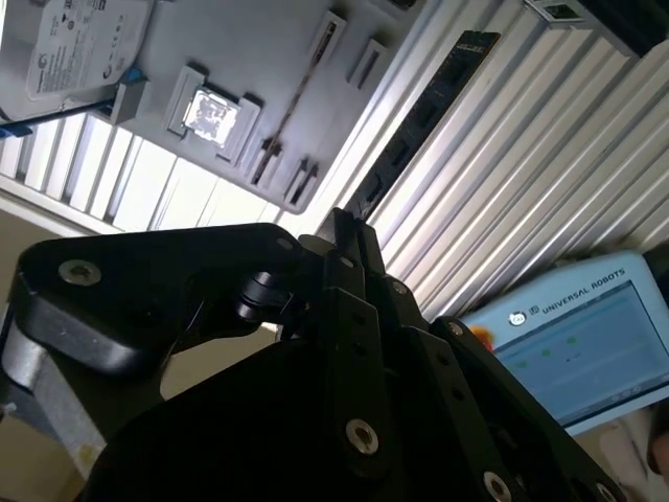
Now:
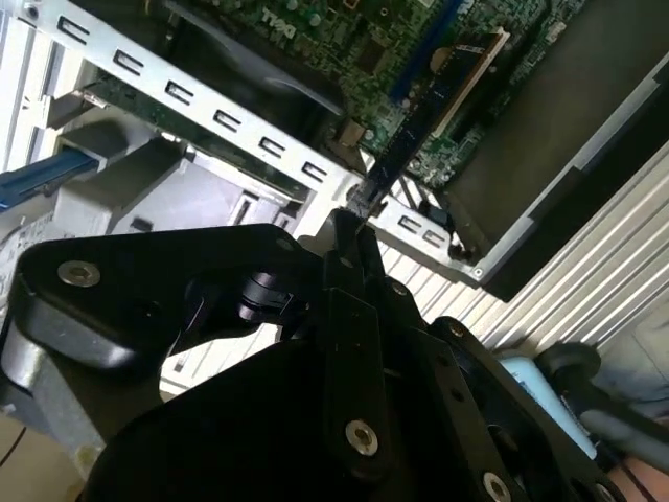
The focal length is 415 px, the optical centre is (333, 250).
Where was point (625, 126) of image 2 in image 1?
out of view
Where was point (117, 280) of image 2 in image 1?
on the gripper
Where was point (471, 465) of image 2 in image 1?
on the gripper
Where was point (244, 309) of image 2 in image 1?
on the gripper
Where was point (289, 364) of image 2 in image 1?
on the gripper
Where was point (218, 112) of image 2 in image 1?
out of view
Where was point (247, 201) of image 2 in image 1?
[334, 24]
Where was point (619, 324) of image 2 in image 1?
out of view
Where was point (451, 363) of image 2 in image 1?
on the gripper
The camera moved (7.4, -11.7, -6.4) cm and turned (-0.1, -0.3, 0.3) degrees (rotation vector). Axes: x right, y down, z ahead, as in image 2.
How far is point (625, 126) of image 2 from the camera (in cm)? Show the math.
Same point in image 1: out of view, so can't triangulate
Depth by eye ≈ 18.5 cm
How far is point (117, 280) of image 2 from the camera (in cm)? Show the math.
Same point in image 1: it moves with the camera, so can't triangulate
Depth by eye ≈ 7.4 cm
